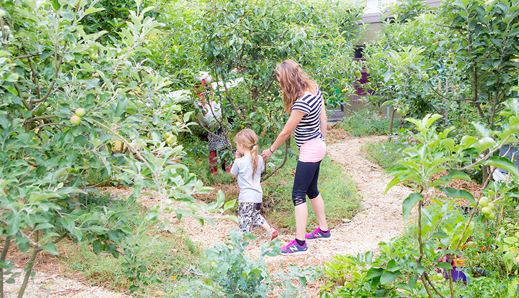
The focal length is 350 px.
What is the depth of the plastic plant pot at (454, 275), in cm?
246.1
